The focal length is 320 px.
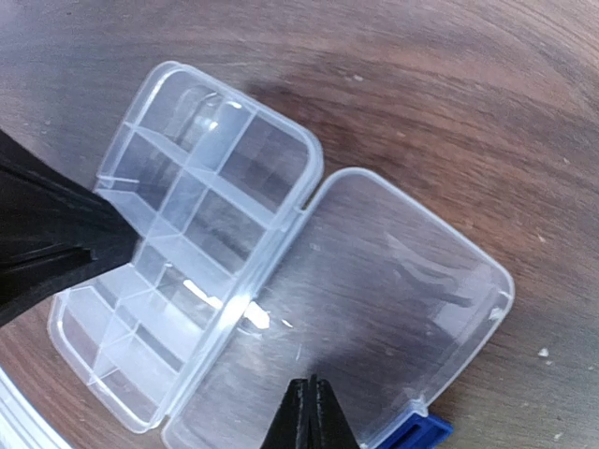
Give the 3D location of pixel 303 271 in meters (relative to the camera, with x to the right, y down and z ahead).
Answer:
(0.000, 0.015, 0.097)

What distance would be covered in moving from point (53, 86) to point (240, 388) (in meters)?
0.18

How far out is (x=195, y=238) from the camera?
0.10 m

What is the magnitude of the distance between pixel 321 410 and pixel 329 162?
0.232ft

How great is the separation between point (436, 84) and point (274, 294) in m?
0.08

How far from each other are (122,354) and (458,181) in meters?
0.14

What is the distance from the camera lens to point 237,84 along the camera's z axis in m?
0.10

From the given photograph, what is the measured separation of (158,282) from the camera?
106 mm

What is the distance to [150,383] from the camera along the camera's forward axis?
0.350ft

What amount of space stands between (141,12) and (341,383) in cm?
17.5

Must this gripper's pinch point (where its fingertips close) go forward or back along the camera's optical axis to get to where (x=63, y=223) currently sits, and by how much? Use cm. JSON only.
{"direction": "back", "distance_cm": 2.4}

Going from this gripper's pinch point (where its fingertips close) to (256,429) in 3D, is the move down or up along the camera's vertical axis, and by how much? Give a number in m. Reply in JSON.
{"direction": "down", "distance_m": 0.024}

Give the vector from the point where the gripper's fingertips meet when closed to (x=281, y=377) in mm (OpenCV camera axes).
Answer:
(-9, -2, 8)

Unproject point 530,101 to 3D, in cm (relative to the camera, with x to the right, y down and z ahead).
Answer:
(7.4, -4.0, 8.1)

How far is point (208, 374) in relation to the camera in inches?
4.16

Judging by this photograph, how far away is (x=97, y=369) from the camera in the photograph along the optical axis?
0.10 metres

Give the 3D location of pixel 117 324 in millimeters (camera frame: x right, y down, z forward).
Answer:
(-75, 41, 107)

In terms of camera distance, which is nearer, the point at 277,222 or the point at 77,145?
the point at 277,222

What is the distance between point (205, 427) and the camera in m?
0.11

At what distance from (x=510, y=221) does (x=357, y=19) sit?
0.08m

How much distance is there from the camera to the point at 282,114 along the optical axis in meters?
0.10

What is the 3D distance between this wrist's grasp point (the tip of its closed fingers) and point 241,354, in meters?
0.03

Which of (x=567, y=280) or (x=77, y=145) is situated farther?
(x=77, y=145)

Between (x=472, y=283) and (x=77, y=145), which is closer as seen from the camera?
(x=472, y=283)

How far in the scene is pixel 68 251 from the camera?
8.3 centimetres
